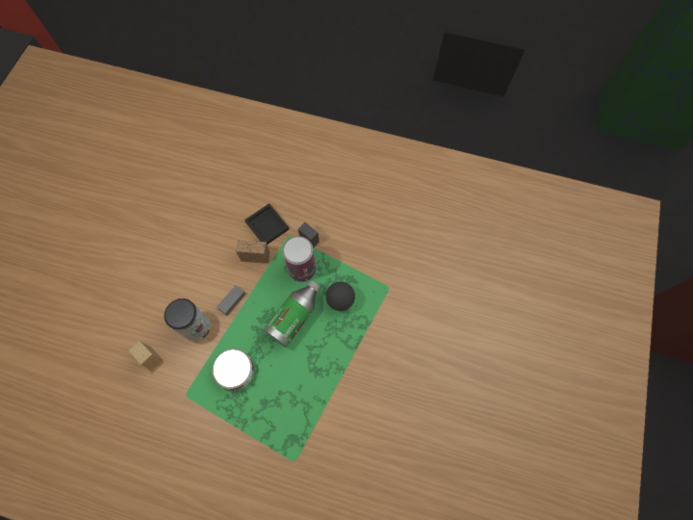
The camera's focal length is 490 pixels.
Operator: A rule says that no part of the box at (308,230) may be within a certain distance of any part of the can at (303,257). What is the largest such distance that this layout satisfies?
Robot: 0.9 in
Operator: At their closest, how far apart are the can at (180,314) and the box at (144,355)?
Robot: 2.6 in
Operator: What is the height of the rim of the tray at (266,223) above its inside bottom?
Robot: 0.3 in
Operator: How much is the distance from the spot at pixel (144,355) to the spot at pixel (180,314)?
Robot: 4.9 in
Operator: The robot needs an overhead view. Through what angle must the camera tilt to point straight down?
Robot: 21°
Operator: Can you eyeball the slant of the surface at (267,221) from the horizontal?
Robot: 0°
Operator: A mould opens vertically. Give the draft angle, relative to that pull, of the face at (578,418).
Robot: 90°
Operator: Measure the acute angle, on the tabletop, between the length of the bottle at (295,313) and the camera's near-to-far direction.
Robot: 34°
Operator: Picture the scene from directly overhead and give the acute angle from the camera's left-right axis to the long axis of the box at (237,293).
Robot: 53°
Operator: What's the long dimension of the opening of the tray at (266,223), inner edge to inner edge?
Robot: 2.7 in
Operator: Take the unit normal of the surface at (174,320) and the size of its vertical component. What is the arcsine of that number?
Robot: 89°
